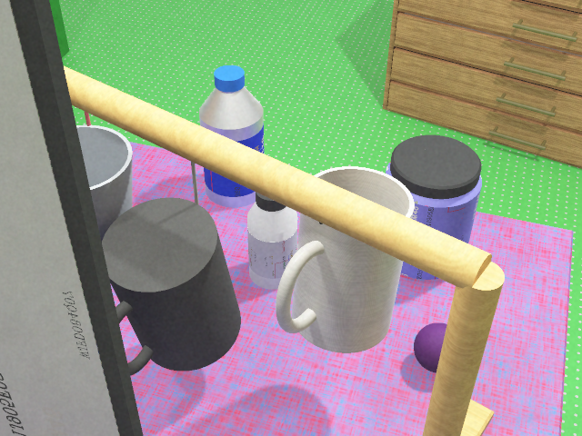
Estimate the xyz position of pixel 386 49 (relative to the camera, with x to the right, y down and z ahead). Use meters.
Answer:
(0.301, -0.530, 2.394)

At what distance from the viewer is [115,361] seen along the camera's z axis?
35.8 centimetres

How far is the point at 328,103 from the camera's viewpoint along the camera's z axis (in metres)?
2.163

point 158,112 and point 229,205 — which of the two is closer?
point 158,112

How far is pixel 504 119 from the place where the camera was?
1956 mm

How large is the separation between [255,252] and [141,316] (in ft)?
0.597

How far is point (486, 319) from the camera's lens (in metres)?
0.441

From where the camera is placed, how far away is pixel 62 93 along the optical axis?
0.863ft

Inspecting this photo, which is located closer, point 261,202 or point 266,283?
point 261,202

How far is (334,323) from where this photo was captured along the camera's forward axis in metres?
0.537

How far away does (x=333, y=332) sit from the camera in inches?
21.37

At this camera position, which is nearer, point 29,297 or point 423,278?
point 29,297

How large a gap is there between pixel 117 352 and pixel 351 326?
220 millimetres

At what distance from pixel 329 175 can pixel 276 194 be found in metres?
0.069

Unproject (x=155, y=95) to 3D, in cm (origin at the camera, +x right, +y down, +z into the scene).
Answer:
(-39.2, -35.5, 218.7)

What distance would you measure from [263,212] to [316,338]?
16.3cm

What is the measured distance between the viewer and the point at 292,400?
0.637 metres
